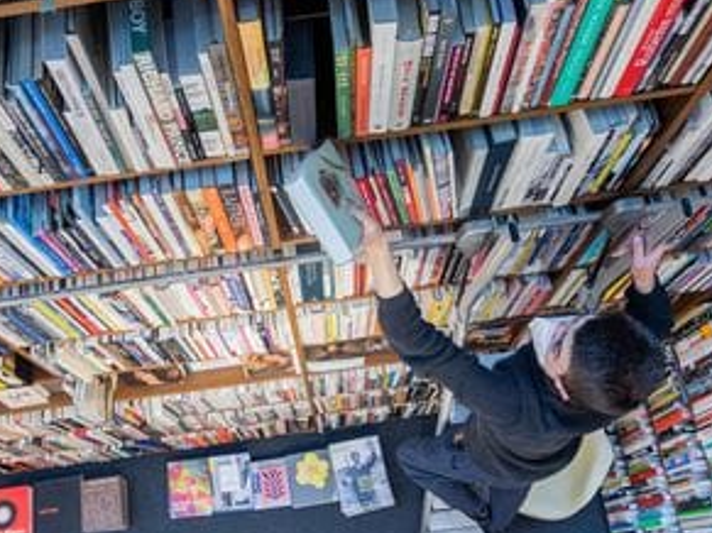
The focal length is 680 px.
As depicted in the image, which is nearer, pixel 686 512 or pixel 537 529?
pixel 686 512

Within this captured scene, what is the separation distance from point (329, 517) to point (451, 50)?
3.06 meters

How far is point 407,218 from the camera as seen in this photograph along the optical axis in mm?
1700

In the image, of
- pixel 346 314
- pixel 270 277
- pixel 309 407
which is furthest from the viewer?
pixel 309 407

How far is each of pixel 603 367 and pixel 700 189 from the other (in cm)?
65

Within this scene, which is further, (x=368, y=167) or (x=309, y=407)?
(x=309, y=407)

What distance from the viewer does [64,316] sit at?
2001 millimetres

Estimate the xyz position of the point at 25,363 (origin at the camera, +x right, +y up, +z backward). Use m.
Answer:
(-1.21, -0.36, -2.44)

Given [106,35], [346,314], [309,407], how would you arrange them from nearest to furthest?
[106,35] < [346,314] < [309,407]

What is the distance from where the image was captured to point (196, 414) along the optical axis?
3.13m

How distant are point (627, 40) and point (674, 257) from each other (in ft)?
3.48

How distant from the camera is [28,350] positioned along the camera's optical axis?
2.29 meters

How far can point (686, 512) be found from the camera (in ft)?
8.89

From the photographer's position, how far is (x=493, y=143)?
1.45 m

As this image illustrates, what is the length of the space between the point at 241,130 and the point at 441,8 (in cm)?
44

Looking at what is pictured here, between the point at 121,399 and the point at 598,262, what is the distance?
192 cm

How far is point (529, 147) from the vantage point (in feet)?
4.80

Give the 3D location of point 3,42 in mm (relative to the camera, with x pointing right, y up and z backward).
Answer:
(-592, 371, -1166)

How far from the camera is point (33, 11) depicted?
106 cm

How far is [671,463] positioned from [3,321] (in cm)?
258

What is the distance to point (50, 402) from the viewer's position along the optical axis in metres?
2.82

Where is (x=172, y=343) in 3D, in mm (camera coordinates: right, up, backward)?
(-647, -275, -2368)

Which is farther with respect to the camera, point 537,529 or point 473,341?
point 537,529
